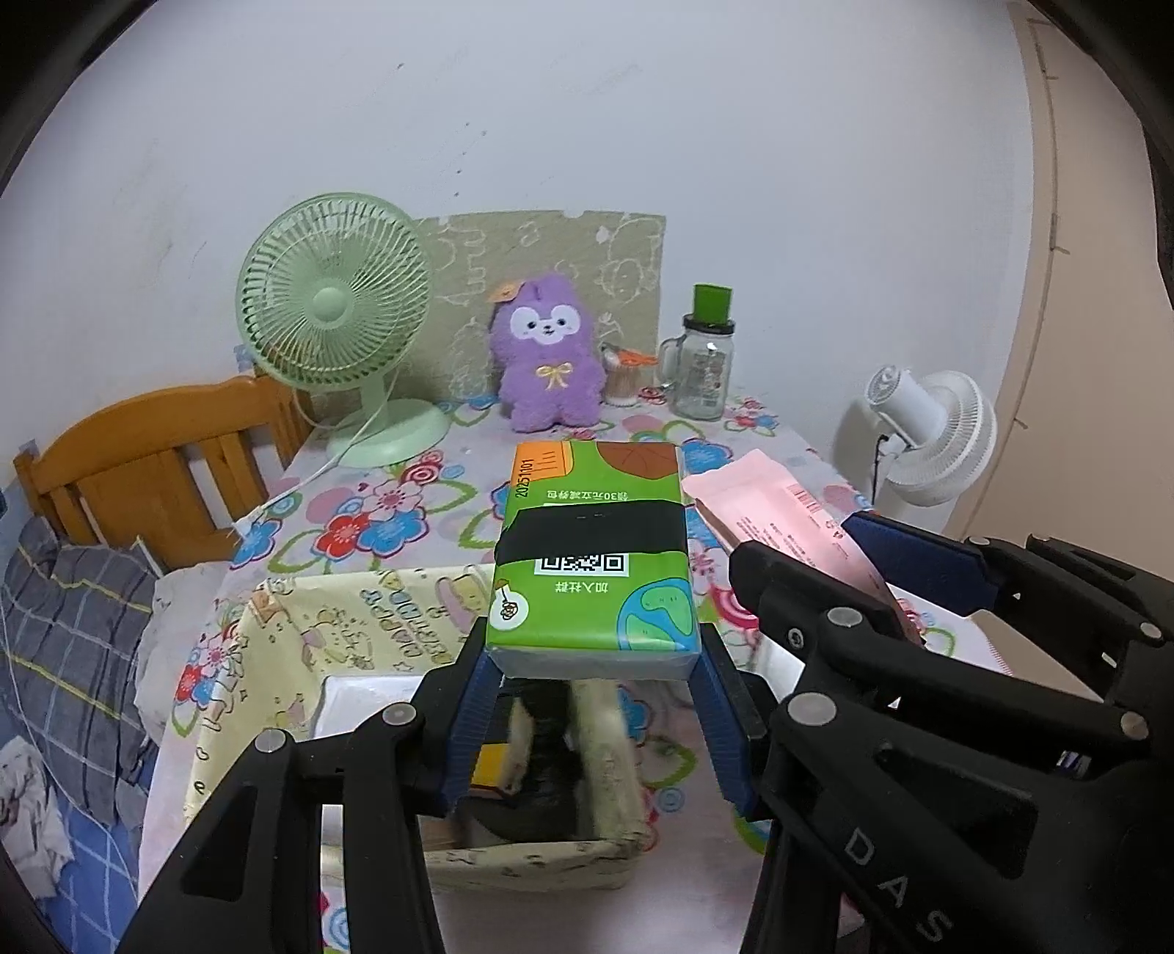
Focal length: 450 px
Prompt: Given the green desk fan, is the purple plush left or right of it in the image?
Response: right

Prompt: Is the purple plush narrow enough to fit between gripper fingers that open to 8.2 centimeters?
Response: No.

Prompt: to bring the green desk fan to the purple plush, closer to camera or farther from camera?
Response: farther

